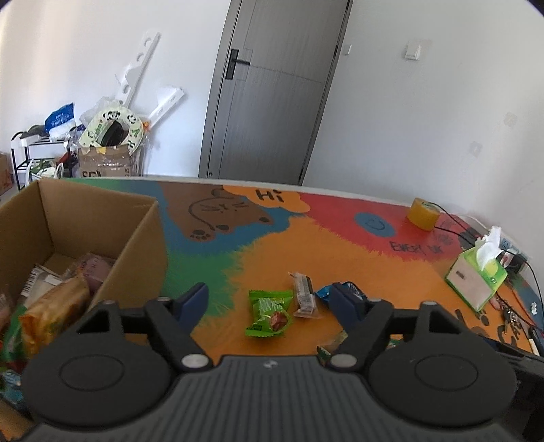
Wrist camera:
Input: Is the surface at (179, 287) further back in the scene than the cardboard box at (102, 217)?
Output: Yep.
Input: How far back from the table at (340, 244) is the grey door at (272, 91) along the optical axis?
Output: 1.30 m.
Input: How far does the green packet at (268, 314) lie from the point of view of this shot?
Output: 0.23 m.
Input: Which of these is closer to the viewer: the surface at (347, 19) or the surface at (137, 28)?
Output: The surface at (137, 28).
Input: Which is nearer in depth, the surface at (168, 118) or the surface at (194, 29)?
Output: The surface at (194, 29).
Input: Where along the depth axis is the surface at (187, 75), counting from the camera?
Output: 1.47 m.
